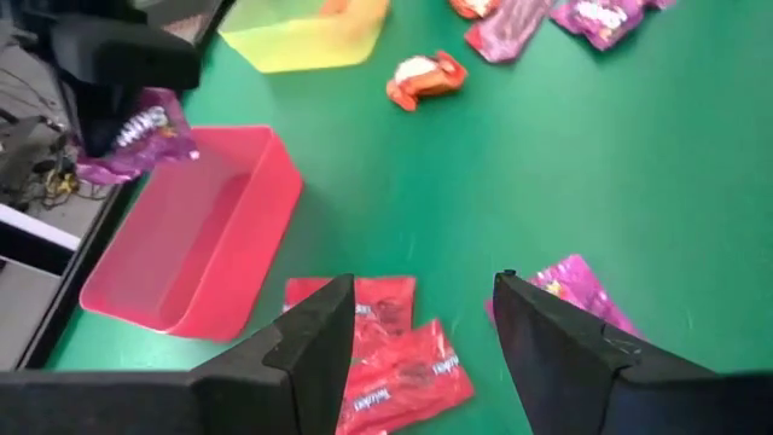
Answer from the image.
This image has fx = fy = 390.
To approach the magenta packet at (x=153, y=140) from its side facing toward the gripper, should you come in from the left or right, in the camera's view? right
After rotating the image 180 degrees, is the red packet at (x=408, y=382) on the left or right of the magenta packet at (x=153, y=140)? left
Of the two upright gridlines in a rule-of-thirds overlay, which one, right or left, is more distant from the pink-red bin at (x=175, y=279)? right
